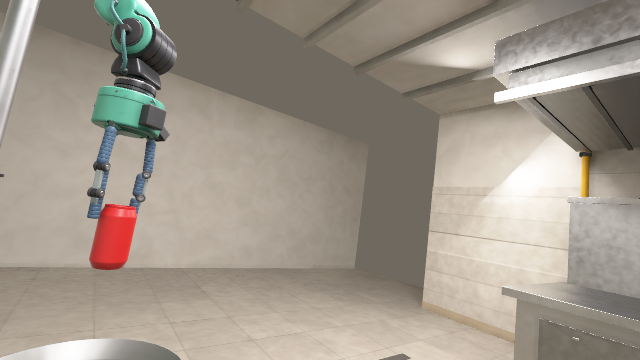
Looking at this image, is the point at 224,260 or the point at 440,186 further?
the point at 224,260

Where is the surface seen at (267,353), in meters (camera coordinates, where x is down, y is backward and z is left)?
(1.489, -2.549, 0.451)

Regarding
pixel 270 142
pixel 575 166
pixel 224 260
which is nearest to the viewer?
pixel 575 166

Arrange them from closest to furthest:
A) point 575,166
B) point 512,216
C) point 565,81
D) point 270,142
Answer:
point 565,81 → point 575,166 → point 512,216 → point 270,142

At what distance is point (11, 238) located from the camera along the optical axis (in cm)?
393.8

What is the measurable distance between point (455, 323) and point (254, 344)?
9.587 ft

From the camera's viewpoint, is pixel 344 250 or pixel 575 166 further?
pixel 344 250

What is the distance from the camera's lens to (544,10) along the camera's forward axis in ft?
8.290

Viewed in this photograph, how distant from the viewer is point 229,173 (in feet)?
18.750

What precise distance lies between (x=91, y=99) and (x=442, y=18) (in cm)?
489.2

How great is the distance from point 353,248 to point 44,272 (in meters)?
5.858

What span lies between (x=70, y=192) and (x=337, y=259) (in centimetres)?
534.4

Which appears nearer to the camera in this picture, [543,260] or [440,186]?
[543,260]

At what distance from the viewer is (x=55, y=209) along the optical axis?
13.793 ft

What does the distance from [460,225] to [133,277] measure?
4813 mm

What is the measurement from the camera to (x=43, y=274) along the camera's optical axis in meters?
3.822

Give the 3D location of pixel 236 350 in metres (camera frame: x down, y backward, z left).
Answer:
(1.451, -2.527, 0.711)

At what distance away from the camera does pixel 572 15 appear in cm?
202.7

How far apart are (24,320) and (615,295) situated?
5166 millimetres

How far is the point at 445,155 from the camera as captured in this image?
4.853m

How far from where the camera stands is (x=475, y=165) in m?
4.434

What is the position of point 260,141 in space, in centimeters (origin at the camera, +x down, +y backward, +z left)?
(-79.3, -611.4, 122.5)

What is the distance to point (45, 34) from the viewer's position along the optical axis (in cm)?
416.7
